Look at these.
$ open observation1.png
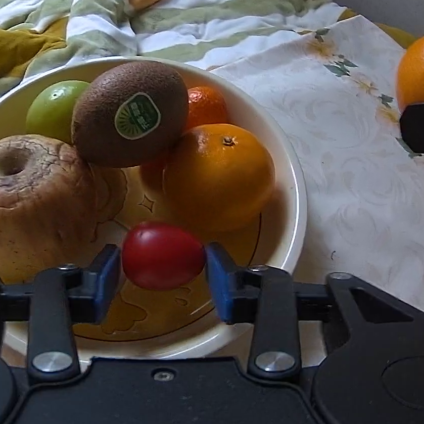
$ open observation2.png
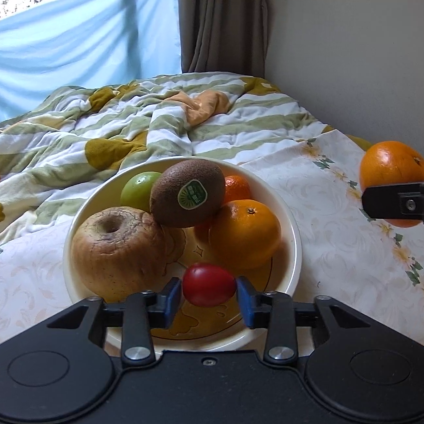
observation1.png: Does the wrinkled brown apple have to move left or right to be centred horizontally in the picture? right
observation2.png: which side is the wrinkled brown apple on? left
